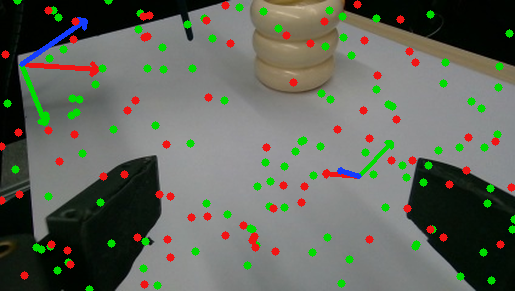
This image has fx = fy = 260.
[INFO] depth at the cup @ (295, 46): 28.5 centimeters.
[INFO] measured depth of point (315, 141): 26.5 centimeters.
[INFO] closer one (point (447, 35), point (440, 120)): Point (440, 120).
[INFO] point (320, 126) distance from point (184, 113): 15.7 centimeters.
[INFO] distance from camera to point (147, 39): 46.9 centimeters.
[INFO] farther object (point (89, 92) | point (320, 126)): Point (89, 92).
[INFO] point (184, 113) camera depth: 31.0 centimeters.
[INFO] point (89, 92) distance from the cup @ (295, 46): 28.1 centimeters.
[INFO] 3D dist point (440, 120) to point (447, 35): 155.8 centimeters.
